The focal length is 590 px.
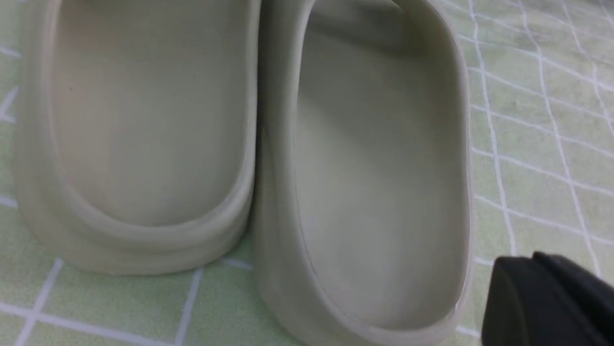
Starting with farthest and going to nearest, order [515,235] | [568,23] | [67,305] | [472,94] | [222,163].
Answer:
[568,23], [472,94], [515,235], [222,163], [67,305]

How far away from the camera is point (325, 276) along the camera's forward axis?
0.219 meters

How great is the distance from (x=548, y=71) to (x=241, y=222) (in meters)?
0.294

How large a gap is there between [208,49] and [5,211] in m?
0.115

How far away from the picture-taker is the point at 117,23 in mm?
277

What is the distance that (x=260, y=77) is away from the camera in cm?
26.3

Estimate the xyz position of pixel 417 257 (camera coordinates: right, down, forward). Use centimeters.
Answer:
(4.4, 3.4, 23.9)

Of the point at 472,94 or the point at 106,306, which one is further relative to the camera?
the point at 472,94

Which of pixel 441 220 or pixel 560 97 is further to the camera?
pixel 560 97

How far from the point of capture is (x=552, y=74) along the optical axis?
42.1cm

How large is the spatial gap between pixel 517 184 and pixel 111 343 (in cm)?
22.7

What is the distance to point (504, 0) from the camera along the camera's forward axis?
480 mm

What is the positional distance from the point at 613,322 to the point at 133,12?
10.02 inches

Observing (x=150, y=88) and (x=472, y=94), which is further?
(x=472, y=94)

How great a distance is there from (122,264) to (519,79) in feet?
0.995

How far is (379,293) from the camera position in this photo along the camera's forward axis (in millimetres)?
225

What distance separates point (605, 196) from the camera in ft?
1.138

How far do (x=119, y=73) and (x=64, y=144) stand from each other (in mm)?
58

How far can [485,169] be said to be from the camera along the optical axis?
12.87 inches

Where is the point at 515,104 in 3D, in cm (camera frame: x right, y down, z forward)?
(13.4, -4.4, 38.1)

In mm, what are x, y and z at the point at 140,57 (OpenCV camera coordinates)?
(-76, -53, 268)

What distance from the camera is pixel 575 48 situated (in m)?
0.465

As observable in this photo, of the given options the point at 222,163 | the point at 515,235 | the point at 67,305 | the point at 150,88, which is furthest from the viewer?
the point at 515,235
